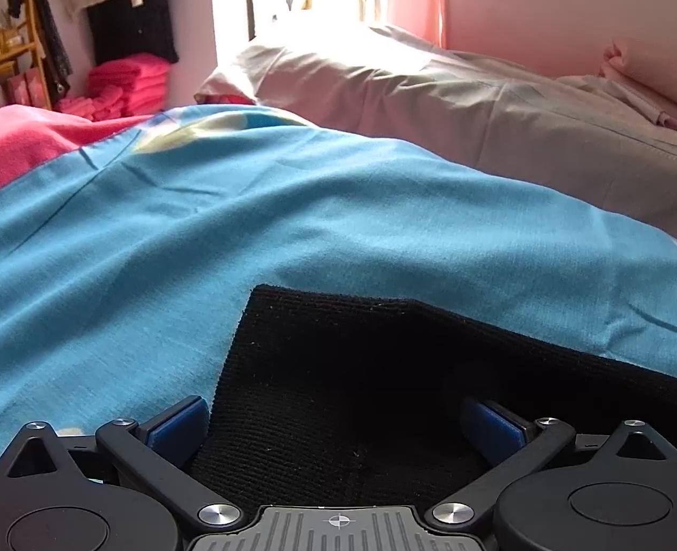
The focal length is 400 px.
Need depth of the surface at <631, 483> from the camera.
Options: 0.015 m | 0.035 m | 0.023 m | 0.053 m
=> 0.053 m
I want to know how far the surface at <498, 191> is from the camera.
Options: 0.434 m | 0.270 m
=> 0.270 m
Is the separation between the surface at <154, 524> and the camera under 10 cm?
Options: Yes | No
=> Yes
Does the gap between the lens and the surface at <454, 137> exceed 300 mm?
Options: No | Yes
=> Yes
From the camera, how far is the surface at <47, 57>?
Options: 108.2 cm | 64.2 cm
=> 108.2 cm
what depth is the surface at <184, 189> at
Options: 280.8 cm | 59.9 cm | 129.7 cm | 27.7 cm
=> 27.7 cm
